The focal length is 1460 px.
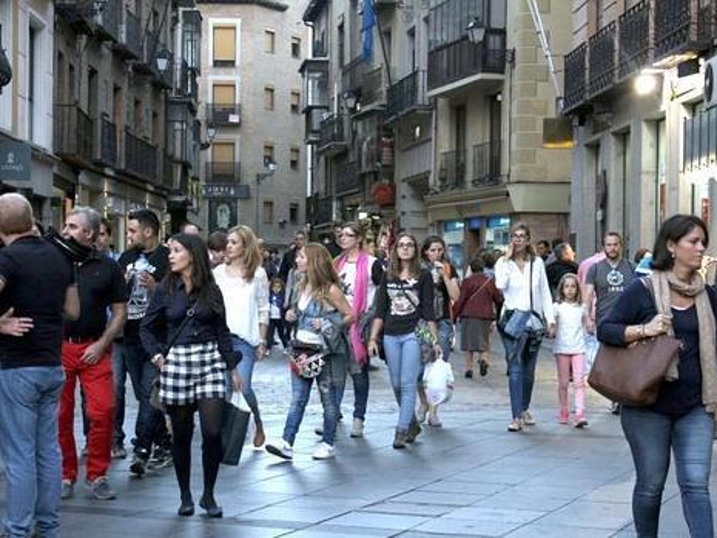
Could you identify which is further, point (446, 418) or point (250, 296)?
point (446, 418)

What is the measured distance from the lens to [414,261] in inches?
479

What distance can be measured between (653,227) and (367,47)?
2629 centimetres

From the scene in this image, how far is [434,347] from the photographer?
12366 mm

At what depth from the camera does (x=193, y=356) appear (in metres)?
8.65

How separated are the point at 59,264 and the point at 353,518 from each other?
7.81 feet

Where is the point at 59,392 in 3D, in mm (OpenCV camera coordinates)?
(-1534, 633, 7440)

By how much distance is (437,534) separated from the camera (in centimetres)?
803

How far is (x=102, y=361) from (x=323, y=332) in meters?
2.56

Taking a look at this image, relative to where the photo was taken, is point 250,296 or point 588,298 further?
point 588,298

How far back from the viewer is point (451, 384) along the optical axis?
12792mm

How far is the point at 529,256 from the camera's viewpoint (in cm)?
1361

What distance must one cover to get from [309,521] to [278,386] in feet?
31.2

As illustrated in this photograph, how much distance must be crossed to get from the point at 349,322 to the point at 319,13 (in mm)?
56148

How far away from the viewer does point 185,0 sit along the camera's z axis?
1975 inches

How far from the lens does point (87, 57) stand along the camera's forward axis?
32.8 metres

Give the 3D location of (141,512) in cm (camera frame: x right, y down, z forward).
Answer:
(-129, 145, 865)

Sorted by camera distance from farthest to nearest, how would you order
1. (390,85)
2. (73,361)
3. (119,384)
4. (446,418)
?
(390,85) > (446,418) > (119,384) > (73,361)

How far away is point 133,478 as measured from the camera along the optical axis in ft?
32.9

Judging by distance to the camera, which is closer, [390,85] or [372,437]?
[372,437]

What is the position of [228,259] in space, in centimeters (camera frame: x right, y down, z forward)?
(-94, -7, 1061)

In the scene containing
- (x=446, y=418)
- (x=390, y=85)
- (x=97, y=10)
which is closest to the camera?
(x=446, y=418)

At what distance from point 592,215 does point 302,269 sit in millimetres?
19929
